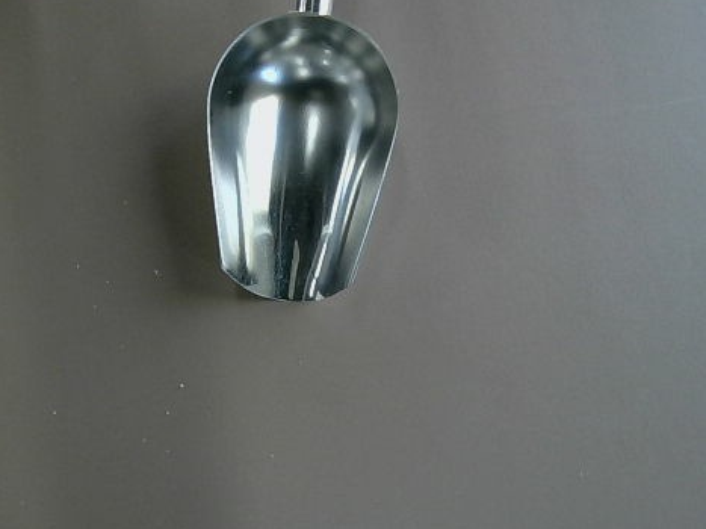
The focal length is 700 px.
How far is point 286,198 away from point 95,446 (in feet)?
0.555

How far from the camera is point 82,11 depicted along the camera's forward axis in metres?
0.394

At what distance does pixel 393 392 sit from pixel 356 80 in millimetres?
167

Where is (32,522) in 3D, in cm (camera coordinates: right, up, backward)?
(-17.2, -13.8, -37.5)

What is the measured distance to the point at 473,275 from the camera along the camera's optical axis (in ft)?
1.271

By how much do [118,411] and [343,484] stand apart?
5.04 inches

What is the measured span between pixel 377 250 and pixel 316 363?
0.071 meters

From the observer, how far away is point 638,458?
38.2 cm

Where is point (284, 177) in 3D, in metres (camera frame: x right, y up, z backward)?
(-0.036, 0.046, -0.367)

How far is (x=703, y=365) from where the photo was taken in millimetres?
386

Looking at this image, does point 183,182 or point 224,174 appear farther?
point 183,182

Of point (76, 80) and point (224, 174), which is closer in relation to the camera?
point (224, 174)

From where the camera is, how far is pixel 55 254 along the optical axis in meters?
0.384

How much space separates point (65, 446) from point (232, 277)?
13.1cm

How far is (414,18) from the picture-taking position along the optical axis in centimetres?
39.6

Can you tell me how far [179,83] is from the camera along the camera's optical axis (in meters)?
0.392

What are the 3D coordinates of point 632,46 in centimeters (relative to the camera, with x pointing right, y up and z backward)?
(15.9, 12.4, -39.7)

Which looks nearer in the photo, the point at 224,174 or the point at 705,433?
the point at 224,174

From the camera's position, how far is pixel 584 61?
15.60 inches

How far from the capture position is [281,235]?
369mm

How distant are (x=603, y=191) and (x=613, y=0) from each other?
111 mm
